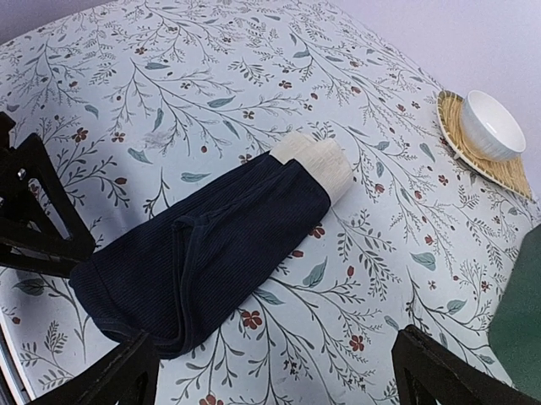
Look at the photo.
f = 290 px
Prompt: Which is the closer of the two, point (390, 205) or the cream roll at (317, 161)?
Response: The cream roll at (317, 161)

Prompt: Distance of point (32, 294) from the lens? A rough figure will do. Spell it out.
Response: Seventeen centimetres

Prompt: How far into the scene is point (144, 288), counting from the camera? A rough figure will do. Spell it out.
Response: Nineteen centimetres

Prompt: What is the distance between the camera and point (185, 353)? A rough figure will do. Spell it out.
Response: Eighteen centimetres

Prompt: Distance to point (284, 305) exceeds distance to point (177, 352) by how much? A rough figure will do. Spell it out.
Response: Four centimetres

Prompt: Determine the distance from point (284, 305) to the cream roll at (317, 161). A rough figure will do. Spell it out.
Response: Twelve centimetres

Prompt: Distance of point (470, 391) from the lens? A rough figure will do. Spell it out.
Response: Five centimetres

Prompt: How much is the distance from point (32, 294) to point (470, 391)? A rough figure will do. Spell it out.
Response: Twenty-seven centimetres

